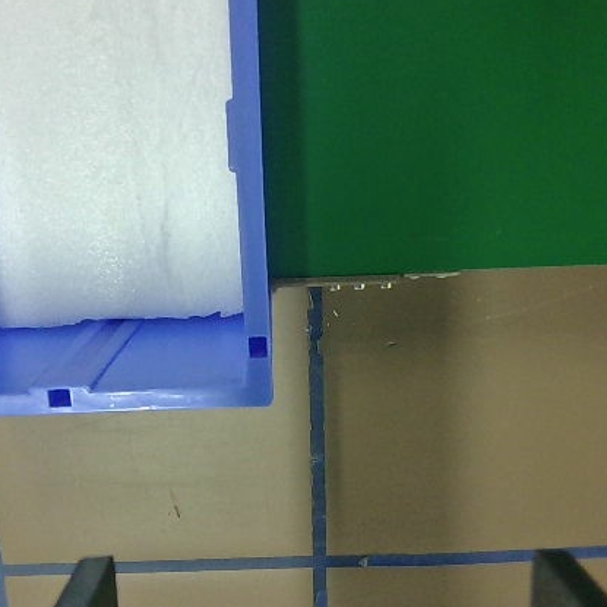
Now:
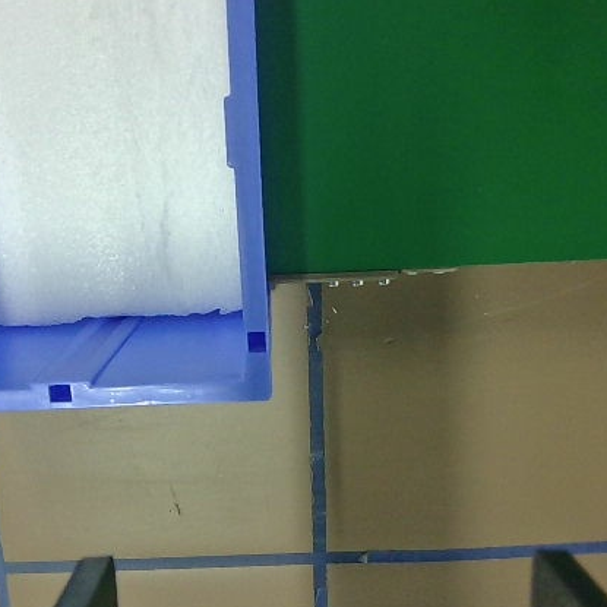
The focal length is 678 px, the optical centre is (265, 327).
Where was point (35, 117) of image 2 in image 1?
[35, 118]
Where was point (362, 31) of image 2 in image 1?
[364, 33]
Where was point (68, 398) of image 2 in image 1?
[67, 403]
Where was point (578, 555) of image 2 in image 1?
[579, 558]
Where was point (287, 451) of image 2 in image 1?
[287, 454]
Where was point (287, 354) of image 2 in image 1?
[287, 357]
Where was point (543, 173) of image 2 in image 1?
[546, 177]
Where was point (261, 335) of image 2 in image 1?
[262, 340]
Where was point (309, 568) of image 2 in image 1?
[309, 571]
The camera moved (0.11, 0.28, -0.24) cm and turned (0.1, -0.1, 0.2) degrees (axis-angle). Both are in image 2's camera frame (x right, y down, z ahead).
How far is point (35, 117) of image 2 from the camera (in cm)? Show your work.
In image 1: (35, 118)
Lens distortion: small
Corrected for the turn = (35, 118) rotated by (-0.1, 0.1, -0.2) degrees = (36, 120)
Disparity in y = 120 - 117 = 3 px, too small to triangulate
Depth ≈ 39.2 cm
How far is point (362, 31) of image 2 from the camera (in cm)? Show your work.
In image 1: (364, 33)
Lens distortion: small
Corrected for the turn = (364, 33) rotated by (-0.1, 0.1, -0.2) degrees = (364, 34)
Disparity in y = 34 - 31 = 3 px, too small to triangulate
Depth ≈ 34.4 cm
